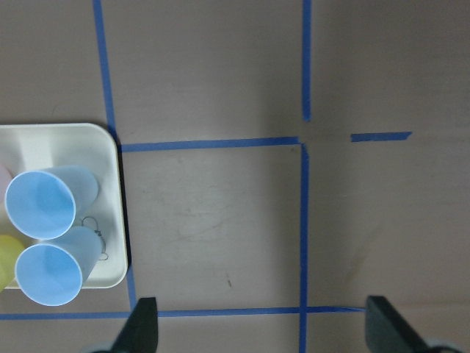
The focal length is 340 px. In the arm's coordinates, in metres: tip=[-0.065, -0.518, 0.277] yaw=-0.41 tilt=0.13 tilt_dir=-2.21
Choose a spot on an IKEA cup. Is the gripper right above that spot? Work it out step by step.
IKEA cup: at (53, 268)
Where the gripper would land: (253, 172)
Offset right in the image: about -0.250 m
Offset up in the image: about -0.112 m
Image right, in the arm's axes = (cos(yaw), sin(yaw)) = (cos(-0.41), sin(-0.41)) = (0.917, -0.399)
Image up, in the arm's axes = (-sin(yaw), cos(yaw)) = (0.399, 0.917)
Move = offset right * image right + offset up * image up = -0.250 * (0.917, -0.399) + (-0.112) * (0.399, 0.917) = (-0.274, -0.003) m
Goal = tip + move = (-0.065, -0.518) + (-0.274, -0.003) = (-0.339, -0.521) m
Distance to move = sqrt((-0.274)^2 + (-0.003)^2) = 0.274 m
Lined up (within 0.02 m)? 0.274 >= 0.02, so no
